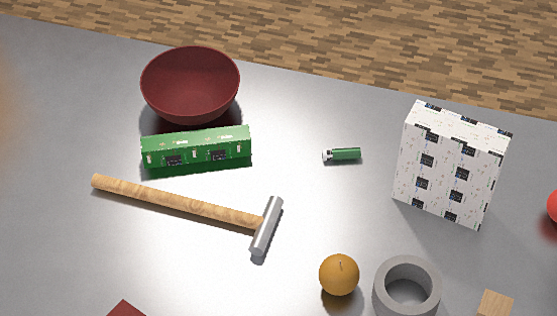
What distance separates the box located at 196,145 from the battery located at 341,153? 0.26 metres
So how far away from us is the box located at 196,145 in this picture? 1.44 metres
Find the distance between the block located at 492,312 and the camera. 1.22 metres
If I'm looking through this camera, how far away is the spot at pixel 202,92? 1.58 metres
Can you tell if the battery located at 341,153 is closer to the camera than the spot at pixel 447,9? Reply YES or NO. YES
What's the distance from my viewpoint to the spot at pixel 430,204? 1.38 metres
distance camera the spot at pixel 397,199 1.41 metres
